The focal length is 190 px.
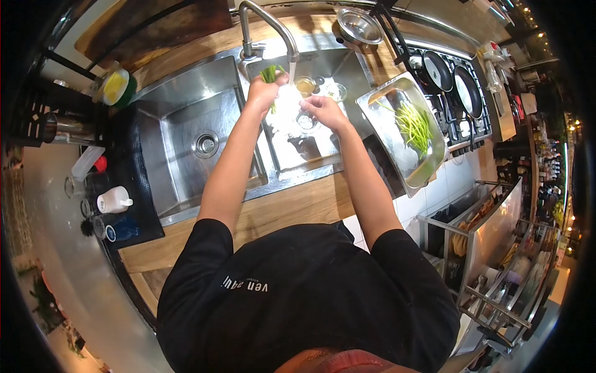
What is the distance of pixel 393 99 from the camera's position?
515 millimetres

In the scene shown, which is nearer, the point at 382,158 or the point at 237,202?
the point at 237,202

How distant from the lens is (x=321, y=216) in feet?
1.69

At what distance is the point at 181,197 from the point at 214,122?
31.3cm

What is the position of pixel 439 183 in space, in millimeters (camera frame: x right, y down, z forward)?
(1463, -22, 1519)

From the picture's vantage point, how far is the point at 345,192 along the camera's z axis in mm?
524

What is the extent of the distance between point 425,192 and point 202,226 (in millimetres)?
1854

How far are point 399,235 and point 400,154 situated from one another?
1.013ft

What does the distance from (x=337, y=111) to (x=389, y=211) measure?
0.26 m

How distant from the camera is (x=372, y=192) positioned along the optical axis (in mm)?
377

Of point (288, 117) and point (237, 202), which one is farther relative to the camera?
point (288, 117)

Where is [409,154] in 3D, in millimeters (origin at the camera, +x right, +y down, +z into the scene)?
(376, -102, 534)

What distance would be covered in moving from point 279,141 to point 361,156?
353 mm

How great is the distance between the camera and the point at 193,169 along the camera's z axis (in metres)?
0.64

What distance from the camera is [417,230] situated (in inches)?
58.85

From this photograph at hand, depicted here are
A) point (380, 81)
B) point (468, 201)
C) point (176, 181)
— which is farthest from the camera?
point (468, 201)

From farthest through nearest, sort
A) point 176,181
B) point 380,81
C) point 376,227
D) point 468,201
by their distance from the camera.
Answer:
point 468,201
point 176,181
point 380,81
point 376,227

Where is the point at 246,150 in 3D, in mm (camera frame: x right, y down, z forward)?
(-95, -70, 368)

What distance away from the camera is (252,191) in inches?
19.31

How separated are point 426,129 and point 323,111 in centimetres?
37.9

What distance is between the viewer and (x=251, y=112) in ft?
1.19

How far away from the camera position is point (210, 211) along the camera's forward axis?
33.9cm

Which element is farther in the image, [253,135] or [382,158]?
[382,158]
